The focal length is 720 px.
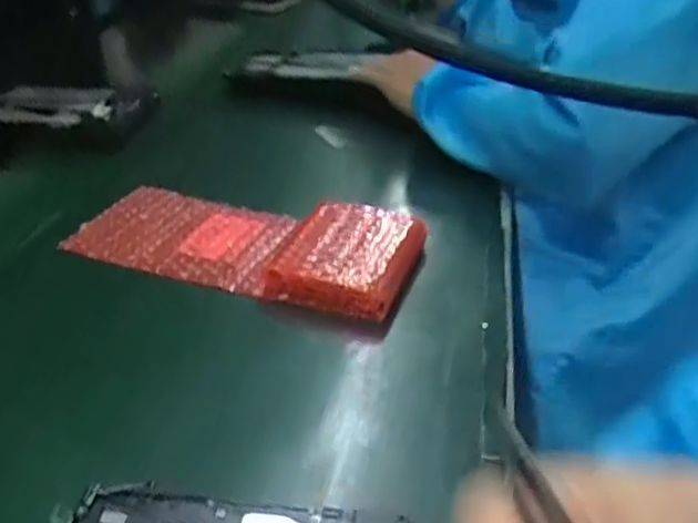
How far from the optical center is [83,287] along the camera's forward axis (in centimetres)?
54.4

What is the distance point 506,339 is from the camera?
475mm

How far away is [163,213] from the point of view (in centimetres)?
61.9

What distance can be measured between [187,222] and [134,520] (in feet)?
1.081

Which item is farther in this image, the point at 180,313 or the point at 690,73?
the point at 690,73

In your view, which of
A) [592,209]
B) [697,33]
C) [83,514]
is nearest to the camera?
[83,514]

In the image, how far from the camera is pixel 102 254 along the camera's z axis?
565 millimetres

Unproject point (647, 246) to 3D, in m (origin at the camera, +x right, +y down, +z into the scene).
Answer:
(0.319, -0.016, 0.769)

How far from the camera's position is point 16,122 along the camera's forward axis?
770 millimetres

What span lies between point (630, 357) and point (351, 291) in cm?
42.8

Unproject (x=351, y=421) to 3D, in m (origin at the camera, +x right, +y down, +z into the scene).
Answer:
(0.002, 0.093, 0.418)

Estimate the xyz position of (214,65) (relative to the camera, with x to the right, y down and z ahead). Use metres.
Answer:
(-0.168, -0.245, 0.900)

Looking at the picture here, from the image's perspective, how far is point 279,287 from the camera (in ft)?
1.706

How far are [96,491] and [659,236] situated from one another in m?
0.635

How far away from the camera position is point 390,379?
459 millimetres

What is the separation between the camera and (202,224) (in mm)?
608

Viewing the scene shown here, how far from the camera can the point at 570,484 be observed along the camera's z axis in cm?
18.2

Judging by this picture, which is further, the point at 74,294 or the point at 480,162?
the point at 480,162

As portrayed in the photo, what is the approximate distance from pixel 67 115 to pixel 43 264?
0.315m

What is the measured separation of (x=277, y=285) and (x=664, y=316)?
479 millimetres

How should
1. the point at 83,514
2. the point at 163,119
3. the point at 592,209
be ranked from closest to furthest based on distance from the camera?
the point at 83,514, the point at 592,209, the point at 163,119

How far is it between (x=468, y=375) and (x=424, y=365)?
3.1cm

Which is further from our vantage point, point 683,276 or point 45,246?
point 683,276
